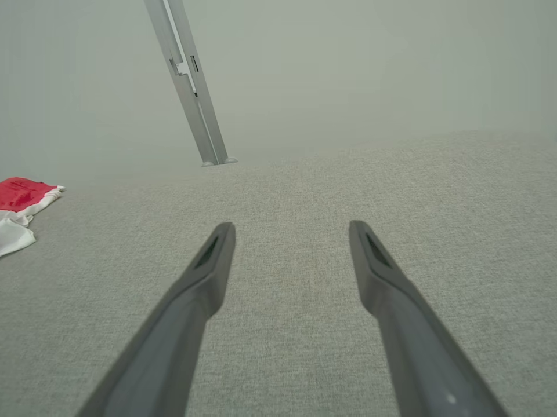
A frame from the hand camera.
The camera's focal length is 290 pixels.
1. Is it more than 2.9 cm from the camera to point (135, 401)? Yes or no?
Yes
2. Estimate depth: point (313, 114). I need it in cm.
73.2 cm
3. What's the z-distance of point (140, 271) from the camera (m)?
0.266 m
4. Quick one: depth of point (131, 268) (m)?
0.272 m
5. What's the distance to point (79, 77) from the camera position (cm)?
69.5 cm
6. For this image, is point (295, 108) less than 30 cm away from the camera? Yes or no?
No
